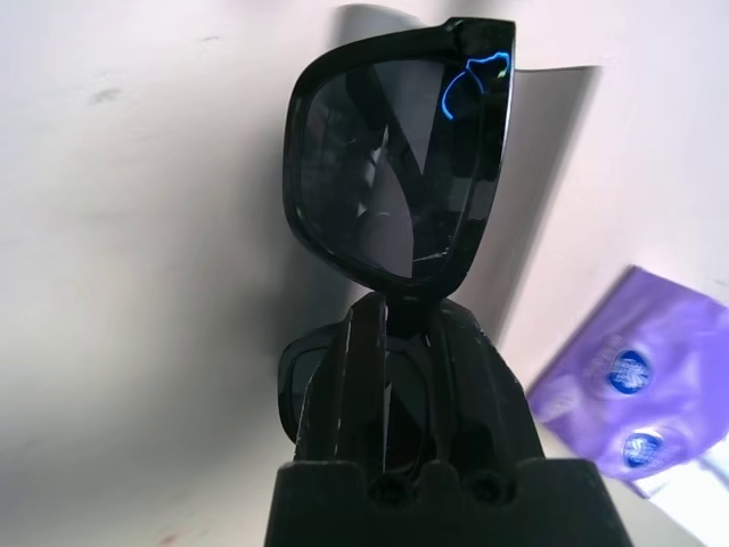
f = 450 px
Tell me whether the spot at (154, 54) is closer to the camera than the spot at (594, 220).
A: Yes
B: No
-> A: Yes
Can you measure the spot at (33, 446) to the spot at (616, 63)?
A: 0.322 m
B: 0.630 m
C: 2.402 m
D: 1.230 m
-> A: 0.322 m
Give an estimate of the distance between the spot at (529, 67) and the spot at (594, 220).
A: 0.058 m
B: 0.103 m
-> B: 0.103 m
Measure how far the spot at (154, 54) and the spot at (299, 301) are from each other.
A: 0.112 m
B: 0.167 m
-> A: 0.112 m
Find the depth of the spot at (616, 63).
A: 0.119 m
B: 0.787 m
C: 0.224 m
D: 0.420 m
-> C: 0.224 m
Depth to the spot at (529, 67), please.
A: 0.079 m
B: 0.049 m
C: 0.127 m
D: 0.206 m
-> D: 0.206 m
